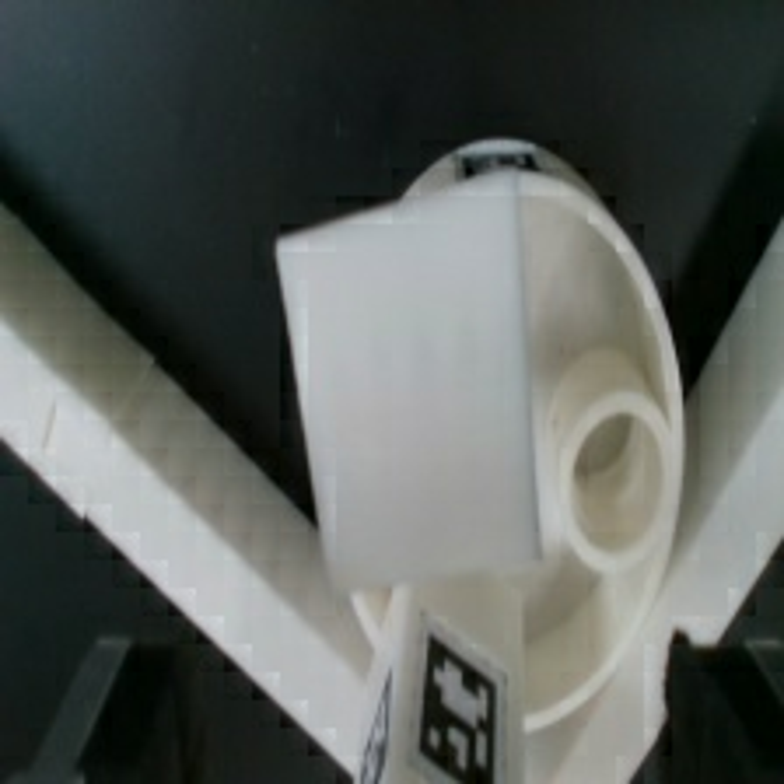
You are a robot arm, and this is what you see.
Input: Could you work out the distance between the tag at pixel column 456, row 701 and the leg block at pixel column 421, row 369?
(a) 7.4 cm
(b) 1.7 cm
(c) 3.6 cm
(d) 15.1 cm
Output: (a)
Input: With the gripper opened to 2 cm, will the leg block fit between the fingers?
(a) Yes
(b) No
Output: (b)
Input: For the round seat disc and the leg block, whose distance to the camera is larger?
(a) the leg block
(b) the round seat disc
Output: (b)
